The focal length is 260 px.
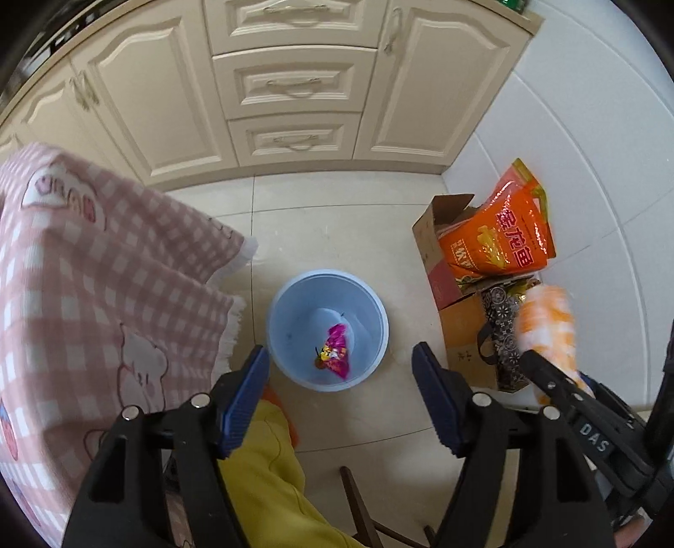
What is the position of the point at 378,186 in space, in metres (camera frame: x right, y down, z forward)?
(0.153, -0.368, 0.943)

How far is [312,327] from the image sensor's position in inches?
29.44

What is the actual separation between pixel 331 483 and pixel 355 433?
190mm

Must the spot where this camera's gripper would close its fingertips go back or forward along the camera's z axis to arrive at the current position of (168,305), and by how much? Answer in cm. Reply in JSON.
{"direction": "forward", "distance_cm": 6.2}

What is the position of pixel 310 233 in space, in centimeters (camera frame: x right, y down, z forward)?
(-9.6, -16.5, 85.3)

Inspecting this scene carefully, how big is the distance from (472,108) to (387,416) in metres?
1.023

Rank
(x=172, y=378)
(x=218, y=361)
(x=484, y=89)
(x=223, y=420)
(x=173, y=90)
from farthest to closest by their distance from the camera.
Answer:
(x=484, y=89) > (x=173, y=90) > (x=218, y=361) > (x=172, y=378) > (x=223, y=420)

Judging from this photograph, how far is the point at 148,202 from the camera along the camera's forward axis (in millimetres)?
192

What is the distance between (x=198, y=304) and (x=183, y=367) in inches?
2.62

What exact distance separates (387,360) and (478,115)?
2.860ft

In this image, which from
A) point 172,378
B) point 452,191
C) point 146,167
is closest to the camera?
point 172,378

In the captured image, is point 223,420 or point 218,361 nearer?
point 223,420

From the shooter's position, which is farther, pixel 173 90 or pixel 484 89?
pixel 484 89

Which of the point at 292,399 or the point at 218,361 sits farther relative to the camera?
the point at 292,399

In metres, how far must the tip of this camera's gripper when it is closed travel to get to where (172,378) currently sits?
0.147

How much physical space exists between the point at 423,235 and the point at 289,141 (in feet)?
1.742

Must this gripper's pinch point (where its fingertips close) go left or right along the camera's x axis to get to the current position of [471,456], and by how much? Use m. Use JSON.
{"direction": "right", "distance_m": 0.035}

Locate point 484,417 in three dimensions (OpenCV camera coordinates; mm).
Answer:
(45, 41, 63)

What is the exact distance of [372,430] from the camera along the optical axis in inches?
27.21

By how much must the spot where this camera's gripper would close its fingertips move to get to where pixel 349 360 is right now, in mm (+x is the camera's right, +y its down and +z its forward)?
(31, 184, 585)

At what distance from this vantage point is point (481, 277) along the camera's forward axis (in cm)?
71.0

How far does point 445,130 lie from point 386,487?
1211mm

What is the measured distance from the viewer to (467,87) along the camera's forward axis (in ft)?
1.776

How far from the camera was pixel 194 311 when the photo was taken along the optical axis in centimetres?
23.1

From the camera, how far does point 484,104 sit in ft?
1.957

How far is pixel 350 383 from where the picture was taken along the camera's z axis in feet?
1.568

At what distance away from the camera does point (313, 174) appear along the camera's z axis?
92.4 centimetres
